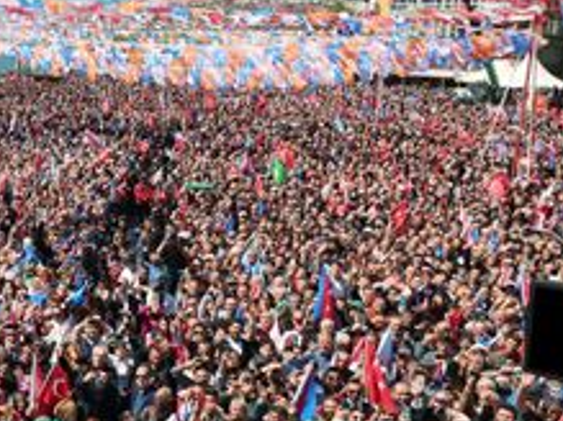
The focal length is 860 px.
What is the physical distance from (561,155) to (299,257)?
39.7ft

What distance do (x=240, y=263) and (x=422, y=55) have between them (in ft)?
42.5

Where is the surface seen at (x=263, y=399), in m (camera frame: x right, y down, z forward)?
(-0.19, 1.77, 8.24)

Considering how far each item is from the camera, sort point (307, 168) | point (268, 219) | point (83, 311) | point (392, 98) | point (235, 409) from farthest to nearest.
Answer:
point (392, 98), point (307, 168), point (268, 219), point (83, 311), point (235, 409)

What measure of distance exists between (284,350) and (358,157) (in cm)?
1297

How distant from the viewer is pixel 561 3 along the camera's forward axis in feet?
75.8

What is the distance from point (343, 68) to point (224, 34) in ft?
11.3

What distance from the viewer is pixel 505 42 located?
2407 centimetres

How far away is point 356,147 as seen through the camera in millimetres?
23772

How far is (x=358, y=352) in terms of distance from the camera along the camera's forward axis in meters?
9.44

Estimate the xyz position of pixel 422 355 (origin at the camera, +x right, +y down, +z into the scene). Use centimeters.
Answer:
(146, 159, 1008)

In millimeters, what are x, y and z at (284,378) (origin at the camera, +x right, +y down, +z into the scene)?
(-9, 1745, 9184)

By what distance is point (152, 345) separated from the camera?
9455 mm

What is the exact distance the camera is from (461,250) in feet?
47.5

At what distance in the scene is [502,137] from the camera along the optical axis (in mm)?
25762

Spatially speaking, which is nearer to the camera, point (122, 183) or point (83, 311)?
point (83, 311)

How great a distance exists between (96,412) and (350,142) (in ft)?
55.8

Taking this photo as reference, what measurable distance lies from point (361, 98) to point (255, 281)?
25.6 meters

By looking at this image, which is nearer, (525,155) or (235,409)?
(235,409)

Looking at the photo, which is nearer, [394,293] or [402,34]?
[394,293]

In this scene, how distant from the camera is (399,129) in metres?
26.9

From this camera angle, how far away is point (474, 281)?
13.0 m

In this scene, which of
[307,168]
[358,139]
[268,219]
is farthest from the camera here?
[358,139]
